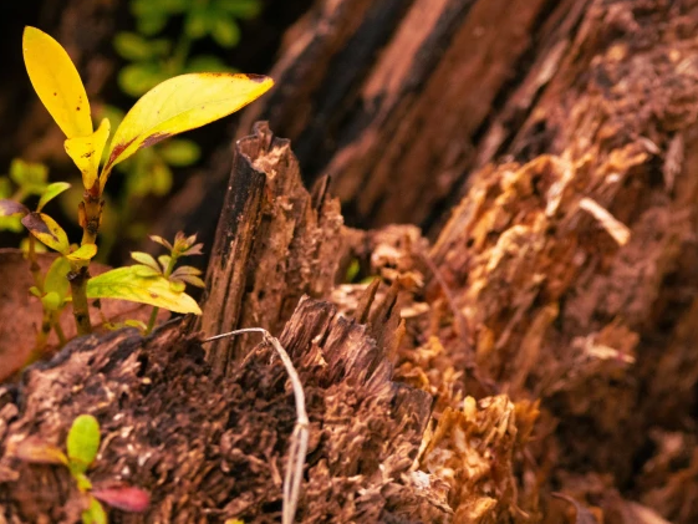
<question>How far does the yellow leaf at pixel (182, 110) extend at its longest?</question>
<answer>about 3.0 centimeters</answer>
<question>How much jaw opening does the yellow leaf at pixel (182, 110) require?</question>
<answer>about 1.0 centimeters</answer>
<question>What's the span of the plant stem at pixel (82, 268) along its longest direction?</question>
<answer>about 2.8 centimeters</answer>
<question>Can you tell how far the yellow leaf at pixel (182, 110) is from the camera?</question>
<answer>about 23.1 centimeters</answer>
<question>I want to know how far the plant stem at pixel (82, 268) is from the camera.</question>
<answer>about 23.0 centimeters</answer>
